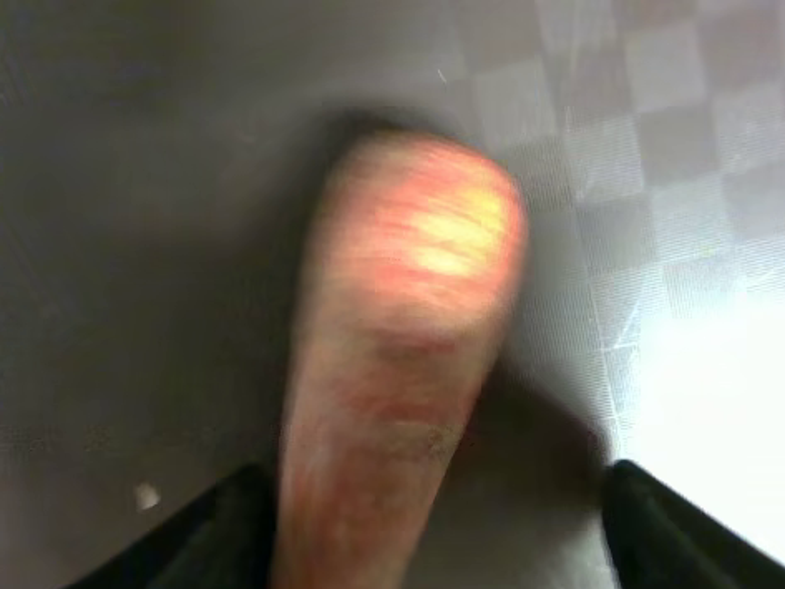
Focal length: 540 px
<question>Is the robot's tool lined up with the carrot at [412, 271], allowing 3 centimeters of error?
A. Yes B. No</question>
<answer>B</answer>
